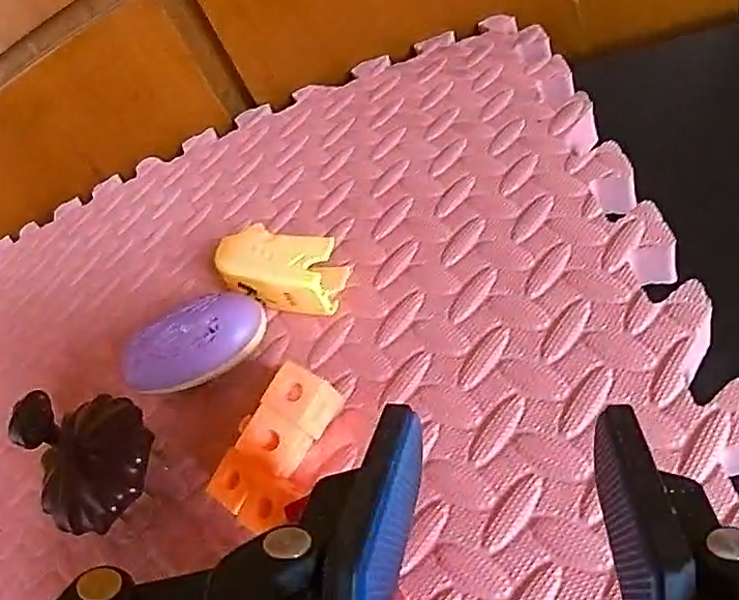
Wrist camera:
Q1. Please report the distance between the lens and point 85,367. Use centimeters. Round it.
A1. 33

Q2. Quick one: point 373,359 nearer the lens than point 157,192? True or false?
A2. True

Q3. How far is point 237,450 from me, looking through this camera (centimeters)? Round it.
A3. 22

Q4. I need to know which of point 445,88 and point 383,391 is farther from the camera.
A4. point 445,88

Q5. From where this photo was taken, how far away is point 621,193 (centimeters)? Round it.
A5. 25

